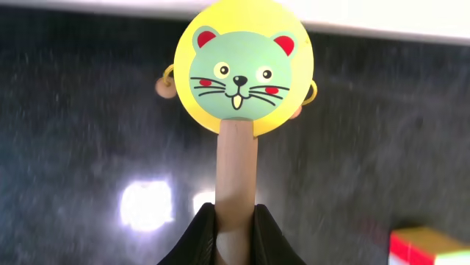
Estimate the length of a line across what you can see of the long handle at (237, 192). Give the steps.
Physical size ≈ 1.4 cm
Opposite edges: (215, 192), (254, 193)
Size in the image = √((254 − 215)² + (193 − 192)²) = 39 px
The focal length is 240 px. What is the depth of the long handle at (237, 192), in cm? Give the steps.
Depth = focal length × physical size ÷ size in the image = 240 × 1.4 ÷ 39 = 8.6 cm
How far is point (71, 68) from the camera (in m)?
0.19
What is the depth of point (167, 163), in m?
0.22
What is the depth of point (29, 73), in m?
0.19
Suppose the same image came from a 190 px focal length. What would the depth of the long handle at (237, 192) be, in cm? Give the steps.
Depth = focal length × physical size ÷ size in the image = 190 × 1.4 ÷ 39 = 6.8 cm
